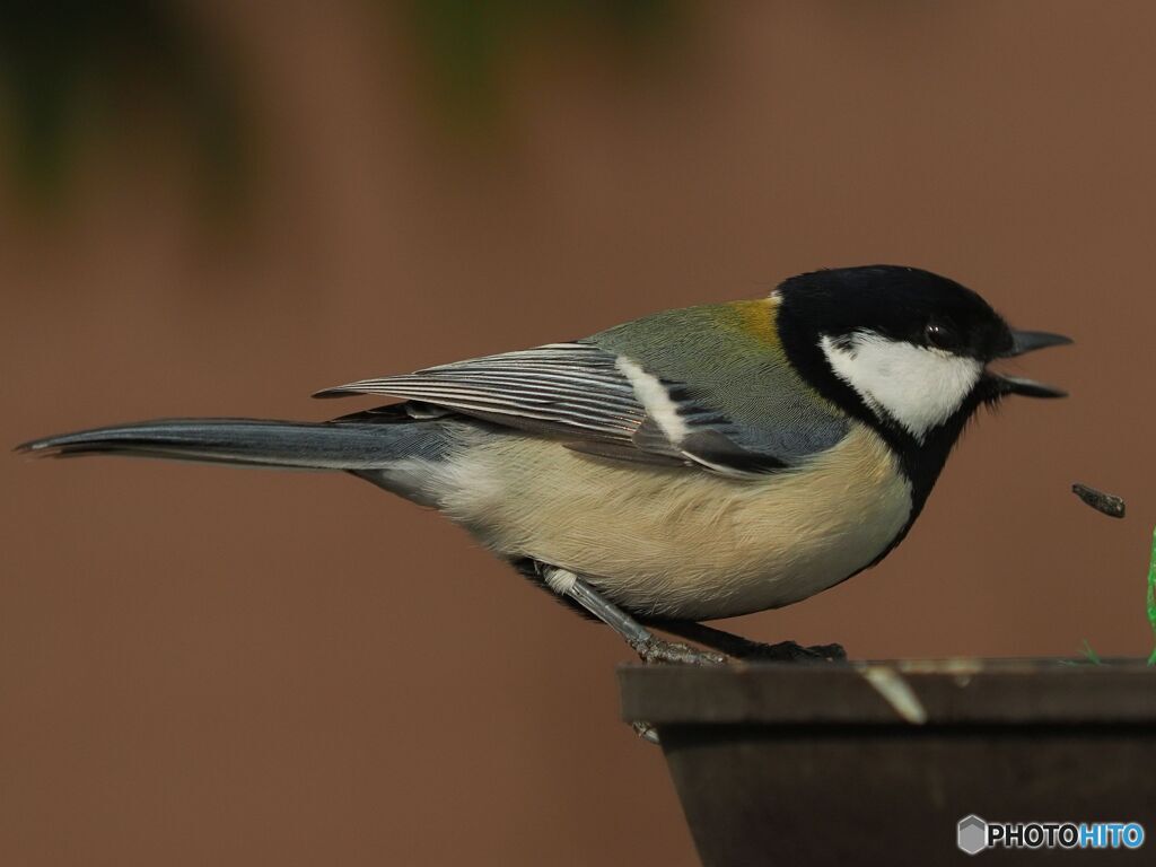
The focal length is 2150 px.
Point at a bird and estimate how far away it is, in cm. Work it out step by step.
Location: (665, 443)
Endpoints: (26, 450), (1061, 394)
Size in pixels = √((1061 - 26)² + (450 - 394)²) = 1037 px
Real size ≈ 13.8 cm
Depth = focal length × real size / size in pixels = 2150 × 13.8 / 1037 = 28.6 cm
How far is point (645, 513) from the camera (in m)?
0.28
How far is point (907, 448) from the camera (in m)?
0.29
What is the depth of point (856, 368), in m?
0.29
